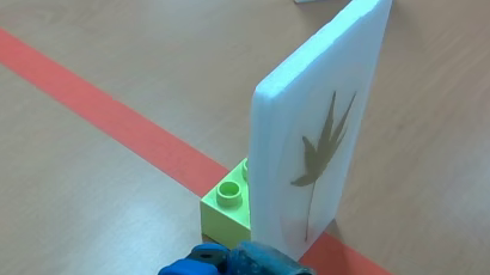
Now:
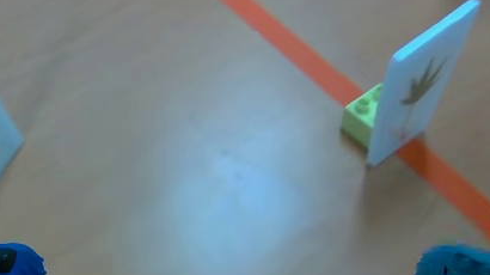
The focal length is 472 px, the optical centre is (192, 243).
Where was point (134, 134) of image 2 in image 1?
out of view
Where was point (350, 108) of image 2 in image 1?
[210, 199]
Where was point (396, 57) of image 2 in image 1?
[263, 93]
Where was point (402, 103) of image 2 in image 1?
[294, 184]
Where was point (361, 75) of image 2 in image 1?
[220, 147]
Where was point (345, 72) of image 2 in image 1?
[195, 144]
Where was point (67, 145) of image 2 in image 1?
out of view
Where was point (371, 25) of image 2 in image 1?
[221, 76]
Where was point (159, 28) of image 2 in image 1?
out of view
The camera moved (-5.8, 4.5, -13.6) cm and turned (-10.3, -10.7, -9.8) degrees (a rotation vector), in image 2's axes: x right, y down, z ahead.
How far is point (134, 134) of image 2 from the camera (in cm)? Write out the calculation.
In image 1: out of view, so can't triangulate
Depth ≈ 32.1 cm
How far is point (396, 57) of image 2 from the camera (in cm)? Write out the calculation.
In image 1: (263, 93)
Lens distortion: small
Corrected for the turn = (263, 93) rotated by (10.3, 10.7, 9.8) degrees = (403, 6)
Parallax in y = 6 - 57 = -51 px
Pixels from centre = 6 - 243 = -237 px
Depth = (focal length · move down - pixels from centre · move ahead) / parallax = (472 · 4.5 - (-237) · (-13.6)) / (-51) = (2124 - 3223.2) / (-51) = -1099.2 / (-51) = 21.6 cm
